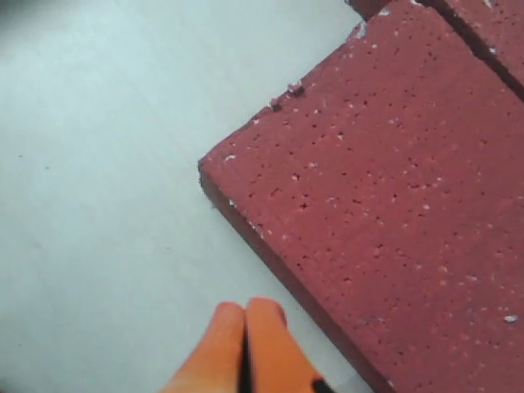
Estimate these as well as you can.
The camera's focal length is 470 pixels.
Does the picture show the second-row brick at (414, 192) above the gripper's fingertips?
yes
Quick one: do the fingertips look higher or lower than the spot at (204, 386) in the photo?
higher
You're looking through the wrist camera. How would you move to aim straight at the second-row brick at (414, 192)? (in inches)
right: 2.6, then up: 0.6
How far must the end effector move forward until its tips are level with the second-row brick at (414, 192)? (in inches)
2.9
